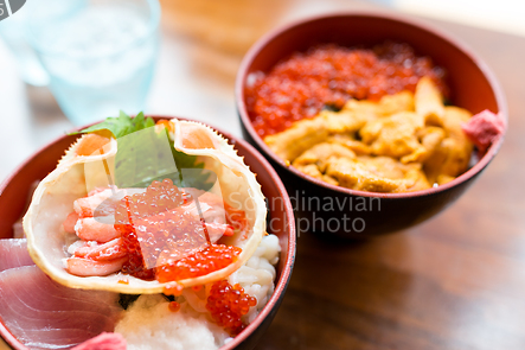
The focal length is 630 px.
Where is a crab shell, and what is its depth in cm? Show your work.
Pixel: (94, 175)
Edges: (23, 222), (260, 186)
Span in pixels = sqrt((260 - 23)^2 + (222 - 186)^2) = 240 px
True span ≈ 11.0 cm
Distance = focal length * true span / span in pixels = 630 * 11.0 / 240 = 28.9 cm
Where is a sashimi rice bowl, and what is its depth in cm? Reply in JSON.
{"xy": [135, 254], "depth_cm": 27.6}
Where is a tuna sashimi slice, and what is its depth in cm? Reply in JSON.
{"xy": [50, 311], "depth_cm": 28.6}
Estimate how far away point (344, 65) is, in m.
0.40
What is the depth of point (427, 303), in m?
0.35
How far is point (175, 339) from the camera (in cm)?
26.8
